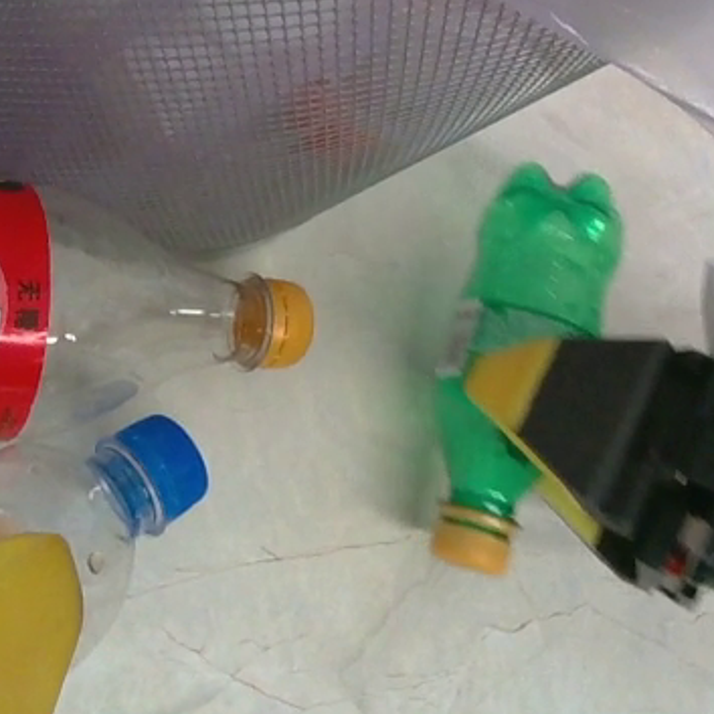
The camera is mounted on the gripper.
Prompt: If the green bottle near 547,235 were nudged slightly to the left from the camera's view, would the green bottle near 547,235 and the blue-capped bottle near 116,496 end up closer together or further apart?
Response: closer together

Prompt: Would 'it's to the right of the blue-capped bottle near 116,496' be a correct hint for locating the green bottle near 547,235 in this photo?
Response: yes

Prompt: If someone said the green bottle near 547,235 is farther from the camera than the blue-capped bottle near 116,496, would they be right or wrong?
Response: right

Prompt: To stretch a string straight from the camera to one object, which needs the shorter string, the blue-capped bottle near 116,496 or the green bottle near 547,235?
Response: the blue-capped bottle

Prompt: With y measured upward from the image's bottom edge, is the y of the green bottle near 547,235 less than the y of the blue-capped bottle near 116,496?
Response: no

